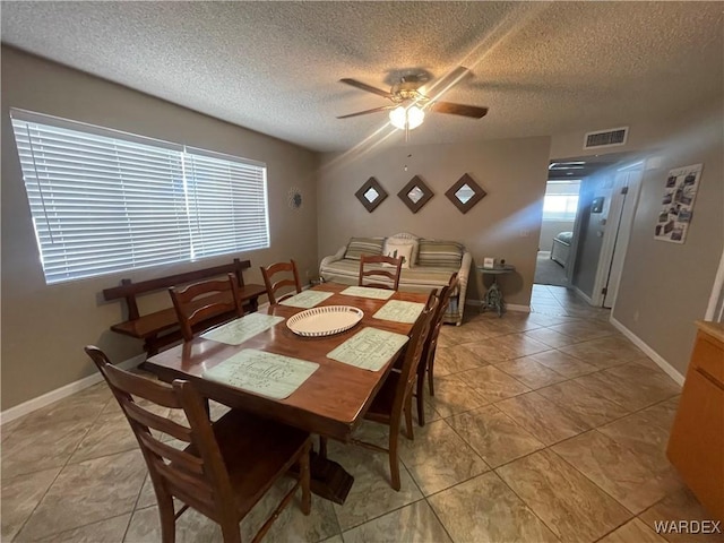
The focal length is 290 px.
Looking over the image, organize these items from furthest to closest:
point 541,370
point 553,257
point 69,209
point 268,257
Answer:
point 553,257 → point 268,257 → point 541,370 → point 69,209

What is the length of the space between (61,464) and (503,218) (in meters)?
4.78

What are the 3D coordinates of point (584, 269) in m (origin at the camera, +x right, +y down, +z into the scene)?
(3.78, -0.03, 4.92)

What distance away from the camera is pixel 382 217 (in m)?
4.71

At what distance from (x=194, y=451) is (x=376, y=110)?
7.57 ft

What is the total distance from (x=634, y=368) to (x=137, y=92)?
4.92 m

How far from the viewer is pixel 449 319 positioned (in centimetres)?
356

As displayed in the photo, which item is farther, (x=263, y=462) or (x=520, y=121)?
(x=520, y=121)

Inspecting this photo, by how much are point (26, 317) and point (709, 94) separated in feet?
17.4

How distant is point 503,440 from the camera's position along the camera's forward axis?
1.79m

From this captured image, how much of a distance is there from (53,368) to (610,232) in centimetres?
624

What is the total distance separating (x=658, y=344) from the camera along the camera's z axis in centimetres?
269

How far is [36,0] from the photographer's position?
137 cm

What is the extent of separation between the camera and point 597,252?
4.43 metres

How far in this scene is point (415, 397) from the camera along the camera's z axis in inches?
79.4

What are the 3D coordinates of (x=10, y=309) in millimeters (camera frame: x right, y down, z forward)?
(-2287, 247, 1886)

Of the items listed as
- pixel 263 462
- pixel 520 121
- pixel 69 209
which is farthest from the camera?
pixel 520 121

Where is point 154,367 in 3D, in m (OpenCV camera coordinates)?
(-0.88, 0.41, 1.23)

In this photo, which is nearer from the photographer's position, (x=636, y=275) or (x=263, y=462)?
(x=263, y=462)

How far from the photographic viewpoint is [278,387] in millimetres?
1073

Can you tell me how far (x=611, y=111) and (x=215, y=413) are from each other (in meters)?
4.31

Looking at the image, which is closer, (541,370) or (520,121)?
(541,370)

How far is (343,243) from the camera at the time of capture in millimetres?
5062
